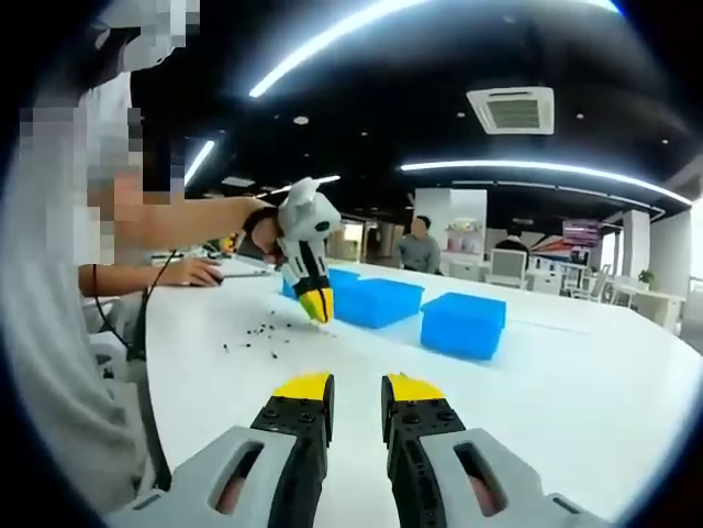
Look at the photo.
[request] How far from the camera would you say the spot at (434, 207) is (cm)? Answer in JSON.
[reply] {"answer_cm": 454}
[request] How far from the camera would you say the spot at (467, 249) is (cm)? Answer in JSON.
[reply] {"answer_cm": 368}
[request] How far from the camera would you say the spot at (515, 130) is (cm)? Answer in JSON.
[reply] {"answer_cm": 190}
[request] How far from the camera would you say the spot at (207, 289) is (cm)? Answer in JSON.
[reply] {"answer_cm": 47}
[request] How far from the camera would you say the spot at (360, 297) is (cm)? Answer in JSON.
[reply] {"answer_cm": 37}
[request] How far from the camera would you say the spot at (222, 130) is (cm)? Answer in JSON.
[reply] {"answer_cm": 292}
